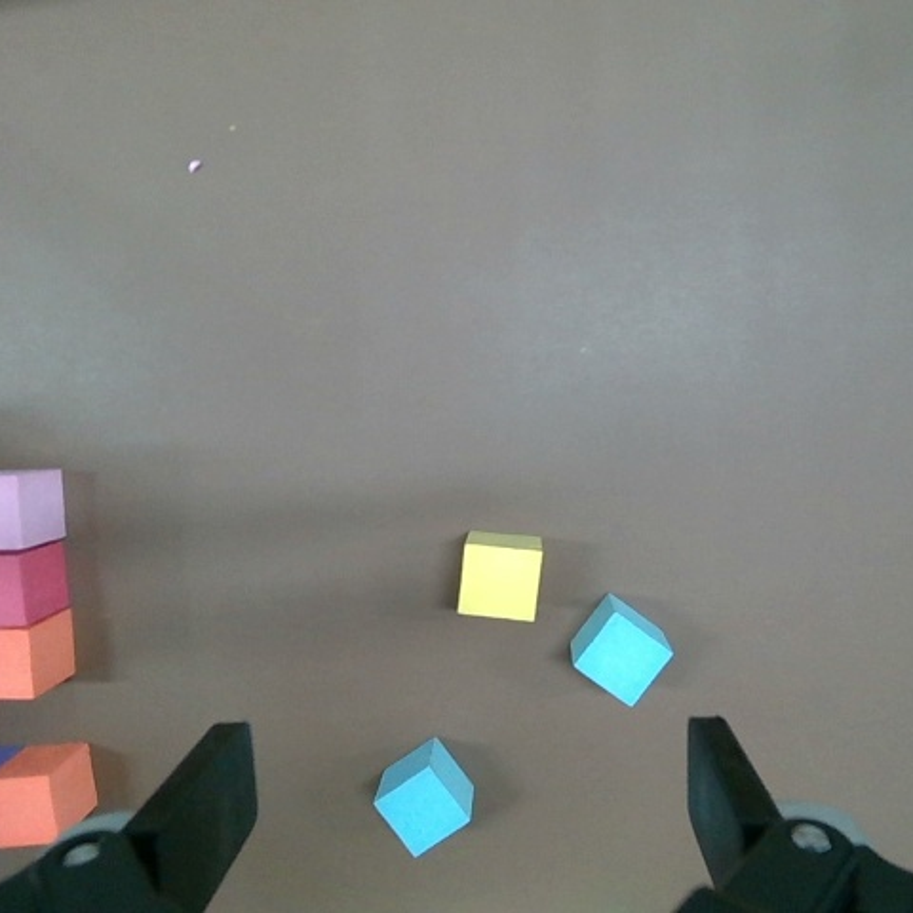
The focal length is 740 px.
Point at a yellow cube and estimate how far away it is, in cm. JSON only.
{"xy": [503, 565], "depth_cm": 59.6}
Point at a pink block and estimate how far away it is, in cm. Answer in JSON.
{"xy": [4, 512], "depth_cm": 58.8}
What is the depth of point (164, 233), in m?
0.631
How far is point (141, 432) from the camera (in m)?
0.649
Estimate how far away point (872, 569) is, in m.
0.655
